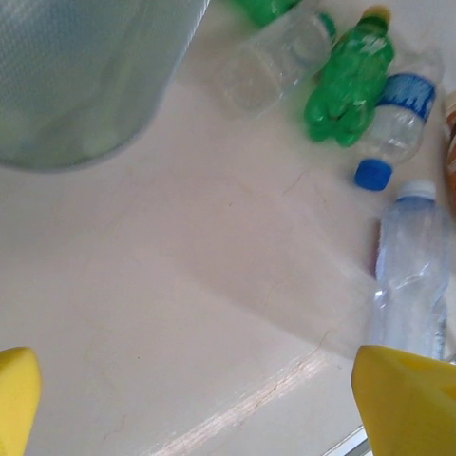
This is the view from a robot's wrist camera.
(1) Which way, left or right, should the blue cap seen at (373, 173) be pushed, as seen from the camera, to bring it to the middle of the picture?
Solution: left
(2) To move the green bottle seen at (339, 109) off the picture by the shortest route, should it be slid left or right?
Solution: right
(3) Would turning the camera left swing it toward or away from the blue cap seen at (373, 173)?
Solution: away from
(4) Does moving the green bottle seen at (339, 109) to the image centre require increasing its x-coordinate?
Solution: no
